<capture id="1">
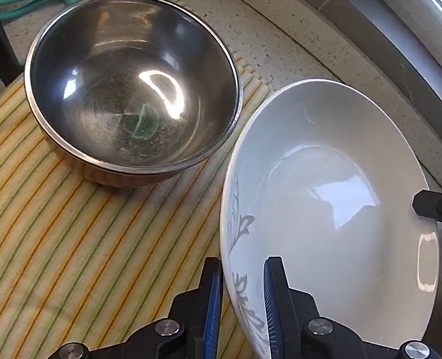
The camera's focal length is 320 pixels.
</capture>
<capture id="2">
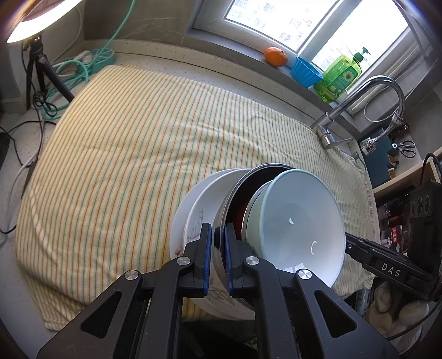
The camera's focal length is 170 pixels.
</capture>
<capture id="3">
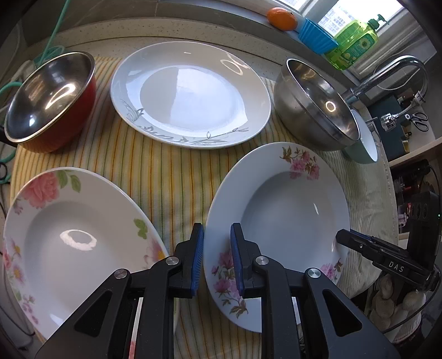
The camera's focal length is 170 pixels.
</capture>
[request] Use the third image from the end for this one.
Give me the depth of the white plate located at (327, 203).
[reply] Roughly 183 millimetres from the viewpoint.
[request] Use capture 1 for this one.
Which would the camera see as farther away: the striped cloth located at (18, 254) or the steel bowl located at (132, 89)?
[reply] The steel bowl.
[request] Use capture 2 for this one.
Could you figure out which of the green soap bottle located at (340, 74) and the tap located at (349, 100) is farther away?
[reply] the green soap bottle
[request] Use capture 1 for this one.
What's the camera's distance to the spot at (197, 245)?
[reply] About 184 millimetres from the camera.
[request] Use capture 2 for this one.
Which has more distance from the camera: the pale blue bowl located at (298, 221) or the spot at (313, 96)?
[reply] The spot at (313, 96) is more distant.
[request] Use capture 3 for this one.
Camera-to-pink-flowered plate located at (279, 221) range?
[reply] Around 165 millimetres.
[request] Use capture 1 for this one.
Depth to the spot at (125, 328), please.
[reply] About 151 millimetres from the camera.
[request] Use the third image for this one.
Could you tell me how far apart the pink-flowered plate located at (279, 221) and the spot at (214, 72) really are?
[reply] It comes to 207 millimetres.
